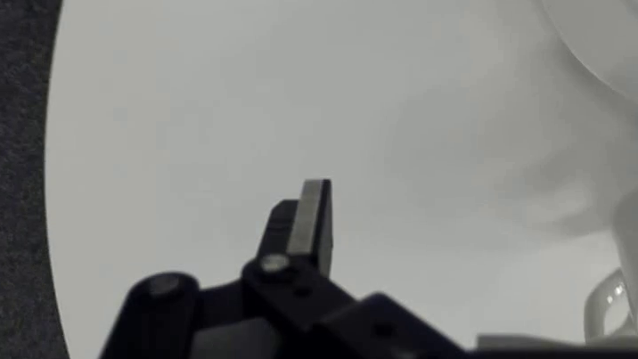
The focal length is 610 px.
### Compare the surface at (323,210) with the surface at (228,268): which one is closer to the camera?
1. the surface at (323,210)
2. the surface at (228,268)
1. the surface at (323,210)

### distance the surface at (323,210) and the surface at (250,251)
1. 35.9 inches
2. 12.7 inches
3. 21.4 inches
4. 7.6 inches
2. 12.7 inches

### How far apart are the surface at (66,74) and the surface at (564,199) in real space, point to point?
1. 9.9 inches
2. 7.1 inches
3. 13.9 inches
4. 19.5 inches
3. 13.9 inches

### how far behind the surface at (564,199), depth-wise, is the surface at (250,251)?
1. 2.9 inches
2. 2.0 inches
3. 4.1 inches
1. 2.9 inches

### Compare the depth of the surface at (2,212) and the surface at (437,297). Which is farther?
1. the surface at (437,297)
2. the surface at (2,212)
2. the surface at (2,212)

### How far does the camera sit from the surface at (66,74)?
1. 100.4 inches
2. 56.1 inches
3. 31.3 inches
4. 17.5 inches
4. 17.5 inches

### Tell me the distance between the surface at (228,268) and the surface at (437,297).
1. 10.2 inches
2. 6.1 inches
2. 6.1 inches

